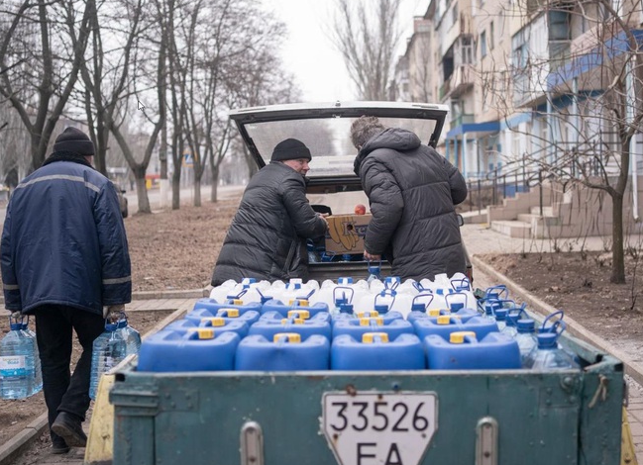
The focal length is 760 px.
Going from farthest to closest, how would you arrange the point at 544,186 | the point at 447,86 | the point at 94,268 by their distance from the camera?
the point at 447,86, the point at 544,186, the point at 94,268

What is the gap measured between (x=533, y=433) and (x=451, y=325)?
0.54 metres

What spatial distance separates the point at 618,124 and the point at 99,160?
17.2m

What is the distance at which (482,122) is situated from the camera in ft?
124

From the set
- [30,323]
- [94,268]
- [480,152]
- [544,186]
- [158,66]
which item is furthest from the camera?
[480,152]

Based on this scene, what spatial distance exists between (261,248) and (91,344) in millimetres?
1339

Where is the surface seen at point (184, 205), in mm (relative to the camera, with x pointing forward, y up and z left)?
(43002, 1543, 7740)

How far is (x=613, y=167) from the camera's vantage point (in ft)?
64.5

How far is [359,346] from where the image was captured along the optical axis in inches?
104

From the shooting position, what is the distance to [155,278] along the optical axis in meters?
12.2

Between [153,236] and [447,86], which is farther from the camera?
[447,86]

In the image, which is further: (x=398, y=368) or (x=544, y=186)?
(x=544, y=186)

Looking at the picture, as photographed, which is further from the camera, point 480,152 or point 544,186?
point 480,152

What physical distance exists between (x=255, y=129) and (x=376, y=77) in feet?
106

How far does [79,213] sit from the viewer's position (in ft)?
14.9

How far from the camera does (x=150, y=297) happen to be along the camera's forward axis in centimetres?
1048

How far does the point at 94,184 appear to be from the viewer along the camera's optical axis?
4656 millimetres

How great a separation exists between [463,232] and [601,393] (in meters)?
17.5

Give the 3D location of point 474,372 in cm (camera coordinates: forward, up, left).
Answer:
(252, -47, -51)

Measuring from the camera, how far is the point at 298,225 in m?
5.47

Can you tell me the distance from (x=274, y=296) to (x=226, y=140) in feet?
153

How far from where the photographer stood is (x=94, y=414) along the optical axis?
2.98 meters

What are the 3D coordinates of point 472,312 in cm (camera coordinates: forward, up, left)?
(329, -35, -65)
